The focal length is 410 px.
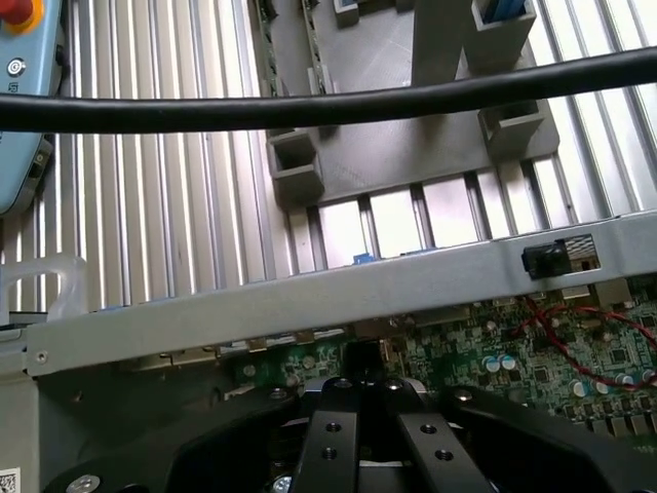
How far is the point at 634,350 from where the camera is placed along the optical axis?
0.774 feet

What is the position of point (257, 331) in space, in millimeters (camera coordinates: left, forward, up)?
(21, 122, -24)

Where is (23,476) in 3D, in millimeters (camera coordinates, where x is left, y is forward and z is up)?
(100, 131, -73)

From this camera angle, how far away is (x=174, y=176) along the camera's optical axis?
1.085 feet

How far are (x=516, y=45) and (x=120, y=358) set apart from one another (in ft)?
1.007

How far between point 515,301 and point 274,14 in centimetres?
29.0

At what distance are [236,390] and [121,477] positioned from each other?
19.9 cm

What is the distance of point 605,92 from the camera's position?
287 millimetres

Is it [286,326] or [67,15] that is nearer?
[286,326]

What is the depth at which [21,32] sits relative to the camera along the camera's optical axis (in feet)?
1.100

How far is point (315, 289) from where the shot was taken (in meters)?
0.121

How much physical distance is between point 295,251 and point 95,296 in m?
0.167

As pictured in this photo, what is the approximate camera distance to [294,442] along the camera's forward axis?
107 mm

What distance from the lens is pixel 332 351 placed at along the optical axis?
0.268m

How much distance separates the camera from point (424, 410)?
9.9cm

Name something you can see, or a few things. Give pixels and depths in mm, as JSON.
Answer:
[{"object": "grey case wall", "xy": [307, 297], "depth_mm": 121}]

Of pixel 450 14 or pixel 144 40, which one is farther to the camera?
pixel 144 40

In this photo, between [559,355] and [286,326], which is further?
[559,355]
